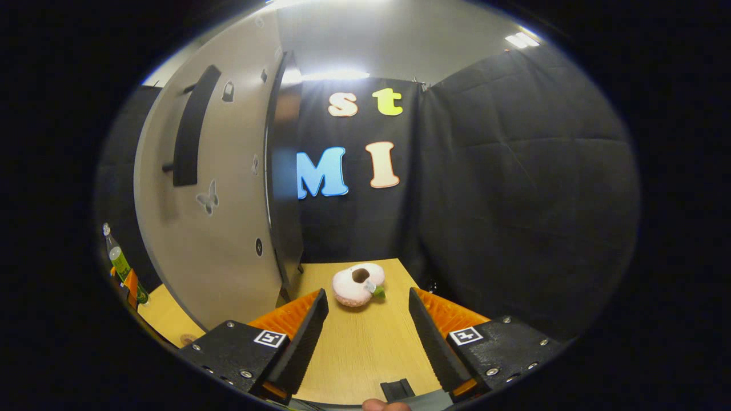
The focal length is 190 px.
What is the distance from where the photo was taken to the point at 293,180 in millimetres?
619

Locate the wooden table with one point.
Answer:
(354, 354)

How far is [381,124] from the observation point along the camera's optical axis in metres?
1.01

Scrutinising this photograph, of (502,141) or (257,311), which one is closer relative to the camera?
(257,311)

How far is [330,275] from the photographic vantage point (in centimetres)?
68.5

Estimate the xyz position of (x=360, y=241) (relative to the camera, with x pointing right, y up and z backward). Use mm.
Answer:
(-32, -195, -968)

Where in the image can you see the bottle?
(121, 265)

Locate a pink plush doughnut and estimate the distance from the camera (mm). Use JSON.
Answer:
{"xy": [357, 283], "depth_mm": 508}

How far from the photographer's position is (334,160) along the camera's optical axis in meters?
0.95

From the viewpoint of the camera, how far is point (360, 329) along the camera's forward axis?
1.332 ft

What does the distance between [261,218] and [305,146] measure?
0.72 meters

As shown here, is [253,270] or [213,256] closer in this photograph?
[213,256]

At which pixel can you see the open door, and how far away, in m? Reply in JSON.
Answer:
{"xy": [211, 228], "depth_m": 0.164}

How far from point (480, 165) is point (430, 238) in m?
0.49

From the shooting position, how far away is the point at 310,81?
973mm

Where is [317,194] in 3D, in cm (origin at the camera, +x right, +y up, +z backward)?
(-25.6, 9.3, -93.1)

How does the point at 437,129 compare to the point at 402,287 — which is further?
the point at 437,129

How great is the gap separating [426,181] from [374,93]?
796 mm

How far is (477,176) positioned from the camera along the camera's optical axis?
694mm

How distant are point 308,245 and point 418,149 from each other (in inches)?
34.87

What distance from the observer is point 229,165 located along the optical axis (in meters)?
0.21
